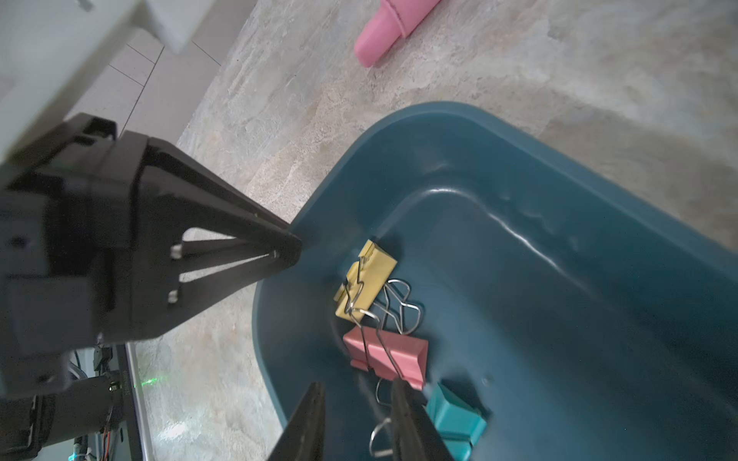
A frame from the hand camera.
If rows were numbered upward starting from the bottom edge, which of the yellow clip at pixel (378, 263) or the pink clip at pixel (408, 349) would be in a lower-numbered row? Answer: the pink clip
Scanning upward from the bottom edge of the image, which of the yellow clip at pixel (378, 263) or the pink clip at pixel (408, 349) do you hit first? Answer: the pink clip
